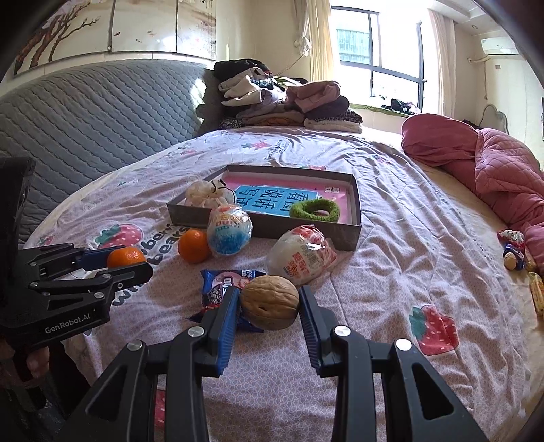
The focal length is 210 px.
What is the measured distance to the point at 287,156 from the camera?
607mm

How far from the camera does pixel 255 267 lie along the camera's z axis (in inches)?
9.10

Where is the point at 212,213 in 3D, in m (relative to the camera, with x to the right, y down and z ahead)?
(-0.069, -0.030, 0.246)

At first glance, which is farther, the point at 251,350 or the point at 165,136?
the point at 165,136

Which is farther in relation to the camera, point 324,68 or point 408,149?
point 324,68

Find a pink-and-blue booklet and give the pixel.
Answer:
[289,199]

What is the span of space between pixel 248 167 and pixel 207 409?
1.545 ft

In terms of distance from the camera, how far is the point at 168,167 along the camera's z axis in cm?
59.4

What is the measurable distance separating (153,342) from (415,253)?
333mm

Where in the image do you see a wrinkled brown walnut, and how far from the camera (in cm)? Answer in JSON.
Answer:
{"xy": [270, 302], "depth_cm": 10.4}

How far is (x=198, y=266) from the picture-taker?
0.784ft

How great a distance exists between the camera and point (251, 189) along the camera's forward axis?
0.42m

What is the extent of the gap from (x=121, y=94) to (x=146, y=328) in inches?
39.66

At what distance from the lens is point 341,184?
1.395 feet

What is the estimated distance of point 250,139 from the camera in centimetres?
81.2

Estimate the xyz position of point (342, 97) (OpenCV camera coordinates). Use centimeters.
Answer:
(45.7, -89.0, 104.6)

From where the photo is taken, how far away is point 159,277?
227 millimetres

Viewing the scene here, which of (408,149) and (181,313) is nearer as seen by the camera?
(181,313)

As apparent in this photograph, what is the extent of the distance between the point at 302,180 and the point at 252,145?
0.39 meters
